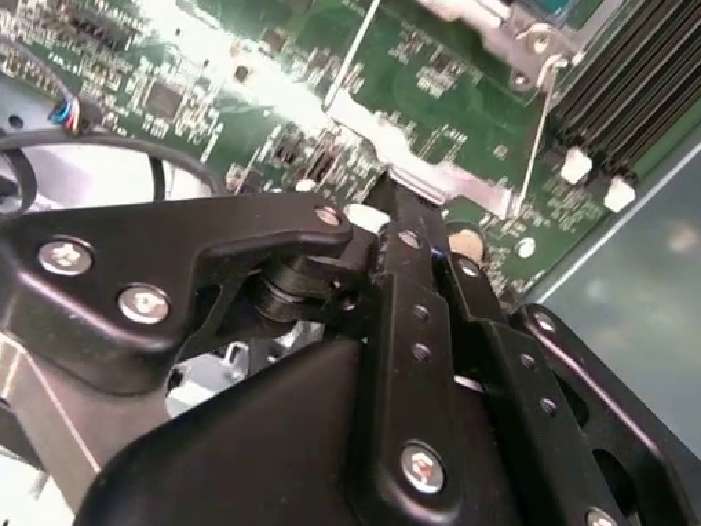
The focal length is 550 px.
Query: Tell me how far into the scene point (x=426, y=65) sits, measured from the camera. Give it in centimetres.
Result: 18 centimetres
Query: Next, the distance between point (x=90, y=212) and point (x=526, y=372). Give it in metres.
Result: 0.07 metres
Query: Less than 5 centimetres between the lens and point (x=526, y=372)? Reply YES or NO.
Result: NO
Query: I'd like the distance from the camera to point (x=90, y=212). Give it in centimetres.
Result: 8 centimetres
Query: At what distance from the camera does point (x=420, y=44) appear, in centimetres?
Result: 18 centimetres
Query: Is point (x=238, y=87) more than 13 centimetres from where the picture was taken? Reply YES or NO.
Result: YES
